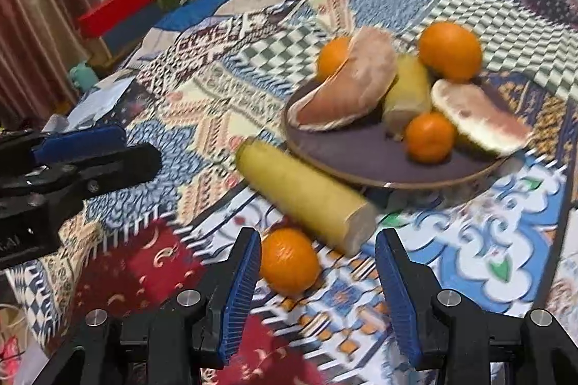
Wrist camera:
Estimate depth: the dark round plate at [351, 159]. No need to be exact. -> 0.23 m
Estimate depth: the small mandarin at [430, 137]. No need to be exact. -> 0.20 m
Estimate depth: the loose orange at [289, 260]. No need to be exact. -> 0.16 m
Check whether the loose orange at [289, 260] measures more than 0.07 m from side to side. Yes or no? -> no
